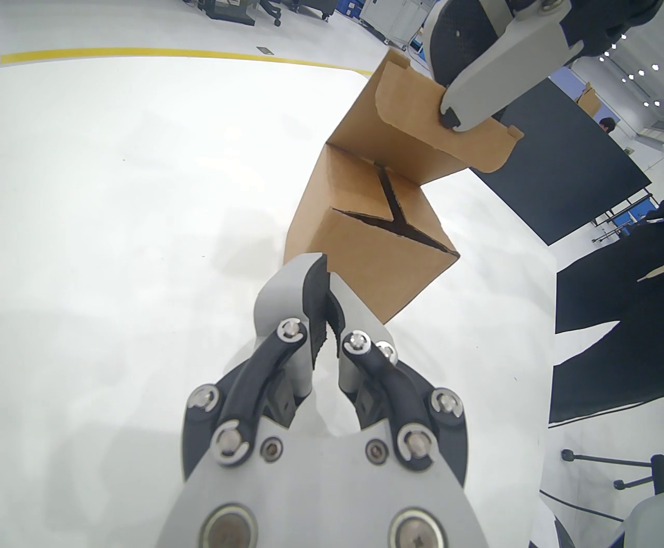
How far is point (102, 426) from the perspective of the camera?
106 millimetres

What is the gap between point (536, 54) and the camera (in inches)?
3.10

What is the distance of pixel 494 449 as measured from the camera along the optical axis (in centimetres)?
18.9

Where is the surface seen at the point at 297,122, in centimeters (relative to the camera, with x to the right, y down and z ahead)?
(-3.5, -20.5, 32.2)

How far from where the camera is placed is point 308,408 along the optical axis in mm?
151

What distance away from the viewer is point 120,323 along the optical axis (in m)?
0.131

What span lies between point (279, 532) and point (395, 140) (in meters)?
0.175

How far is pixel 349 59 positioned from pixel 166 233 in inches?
158.26

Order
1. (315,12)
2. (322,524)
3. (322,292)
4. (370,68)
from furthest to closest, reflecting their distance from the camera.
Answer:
(315,12), (370,68), (322,292), (322,524)

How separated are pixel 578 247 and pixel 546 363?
14.835 feet

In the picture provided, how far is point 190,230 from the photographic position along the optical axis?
0.178 meters

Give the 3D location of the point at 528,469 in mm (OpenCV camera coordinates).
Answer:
(174, 163, 192)

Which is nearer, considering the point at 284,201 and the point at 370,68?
the point at 284,201

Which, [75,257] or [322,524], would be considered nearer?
[322,524]

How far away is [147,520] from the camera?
0.313 ft

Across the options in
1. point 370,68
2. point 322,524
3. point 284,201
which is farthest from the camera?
point 370,68

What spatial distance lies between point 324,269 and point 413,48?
806.8 centimetres

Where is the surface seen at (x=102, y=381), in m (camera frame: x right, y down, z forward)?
(-0.108, 0.051, 0.115)

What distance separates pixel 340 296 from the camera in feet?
0.341

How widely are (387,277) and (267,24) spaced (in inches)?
144.70

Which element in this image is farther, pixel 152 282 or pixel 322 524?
pixel 152 282

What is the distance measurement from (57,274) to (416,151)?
221 millimetres

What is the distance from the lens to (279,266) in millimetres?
194
